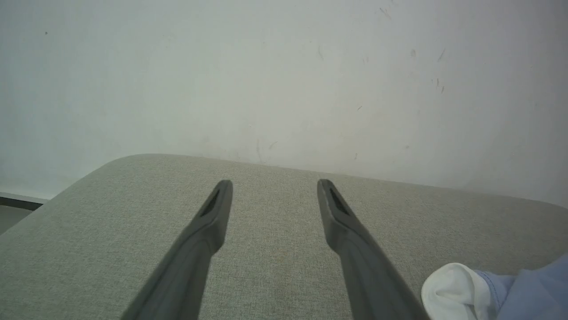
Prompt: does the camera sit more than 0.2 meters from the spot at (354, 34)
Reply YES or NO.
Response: YES

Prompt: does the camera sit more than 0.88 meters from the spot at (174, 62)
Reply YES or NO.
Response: NO

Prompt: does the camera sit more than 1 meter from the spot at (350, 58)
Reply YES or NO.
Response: NO

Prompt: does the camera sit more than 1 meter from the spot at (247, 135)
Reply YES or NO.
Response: NO

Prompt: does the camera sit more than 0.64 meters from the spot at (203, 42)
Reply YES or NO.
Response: NO

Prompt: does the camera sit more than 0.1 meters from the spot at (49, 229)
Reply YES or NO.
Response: YES

